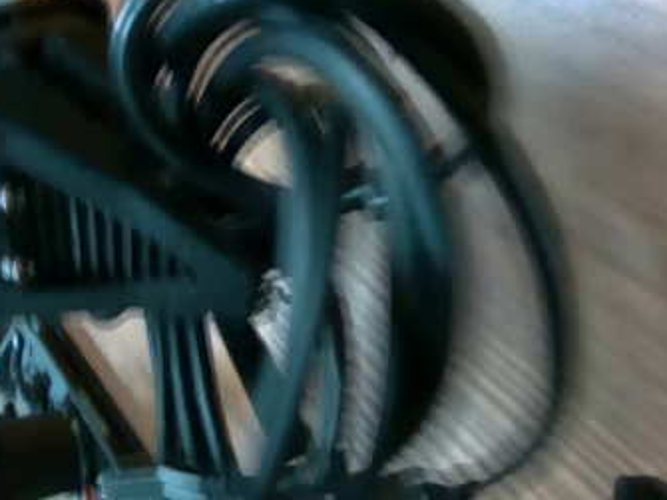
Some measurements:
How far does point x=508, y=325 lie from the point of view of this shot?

~249 mm

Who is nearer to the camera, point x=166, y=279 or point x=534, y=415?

Point x=166, y=279

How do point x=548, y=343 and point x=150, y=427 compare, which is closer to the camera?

Point x=548, y=343

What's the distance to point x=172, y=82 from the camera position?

~134 mm

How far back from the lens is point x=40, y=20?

~167 mm

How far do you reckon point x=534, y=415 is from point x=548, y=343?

~28 mm

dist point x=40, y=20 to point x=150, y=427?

~317 mm

